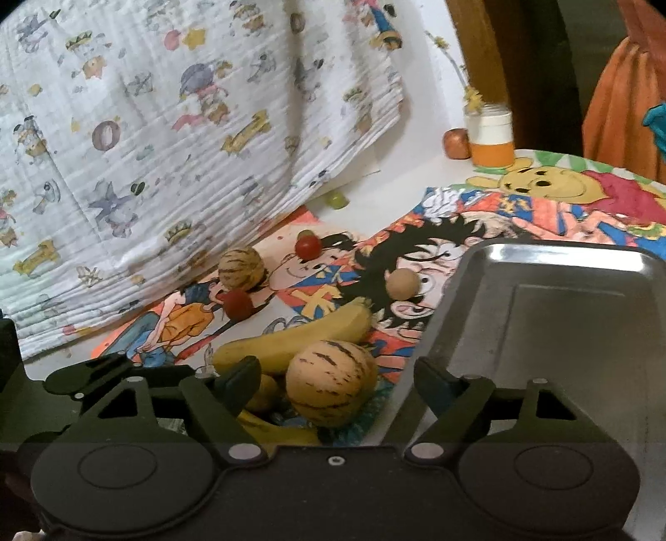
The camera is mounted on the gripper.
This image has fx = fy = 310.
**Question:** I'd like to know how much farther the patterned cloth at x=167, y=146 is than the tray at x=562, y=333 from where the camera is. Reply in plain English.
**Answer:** The patterned cloth at x=167, y=146 is 114 mm farther back.

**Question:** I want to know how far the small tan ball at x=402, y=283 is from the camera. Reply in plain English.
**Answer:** Approximately 249 mm.

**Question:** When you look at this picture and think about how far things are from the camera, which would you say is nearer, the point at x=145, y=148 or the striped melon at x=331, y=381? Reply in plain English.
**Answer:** The striped melon at x=331, y=381 is nearer the lens.

